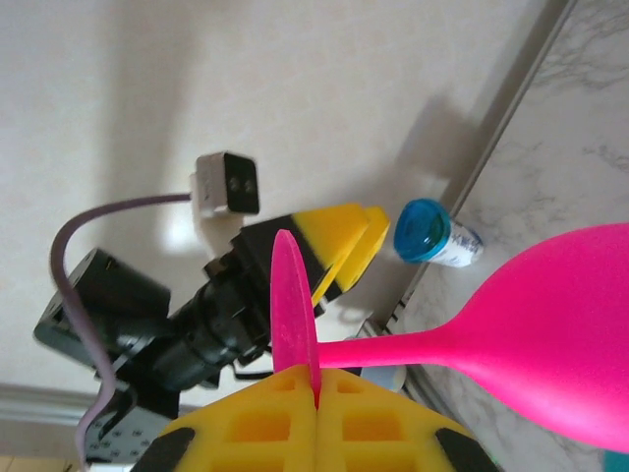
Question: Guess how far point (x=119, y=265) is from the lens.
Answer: approximately 26.1 centimeters

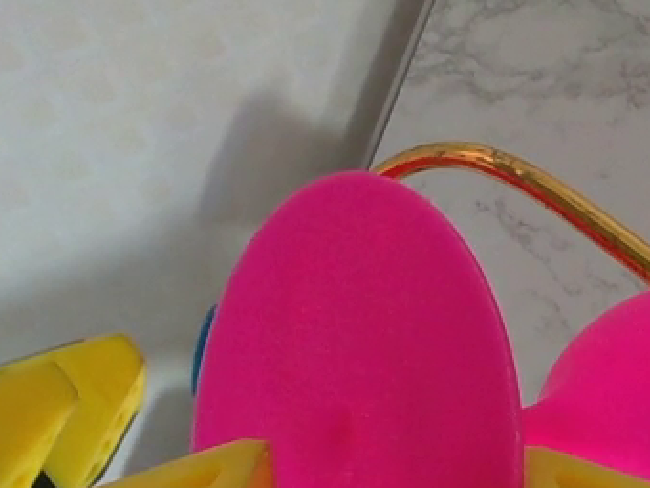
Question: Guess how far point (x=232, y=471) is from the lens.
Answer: approximately 8.3 centimeters

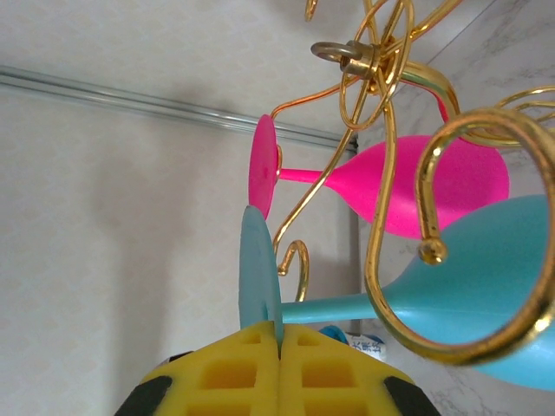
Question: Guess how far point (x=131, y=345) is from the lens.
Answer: approximately 64.6 centimeters

